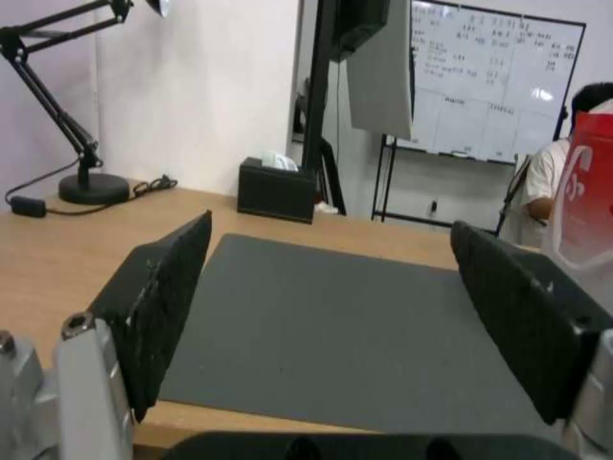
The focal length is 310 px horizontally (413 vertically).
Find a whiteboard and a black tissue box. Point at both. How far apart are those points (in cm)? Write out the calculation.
Whiteboard: pixel (492, 75), depth: about 281.3 cm
Black tissue box: pixel (271, 192), depth: about 78.7 cm
Gap across the image: about 203.7 cm
Depth gap = 281.3 - 78.7 = 202.6 cm
Total distance = sqrt(gap across the image^2 + depth gap^2) = sqrt(203.7^2 + 202.6^2) = 287.3 cm
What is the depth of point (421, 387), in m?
0.381
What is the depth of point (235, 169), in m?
0.898
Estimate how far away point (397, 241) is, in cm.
80.1
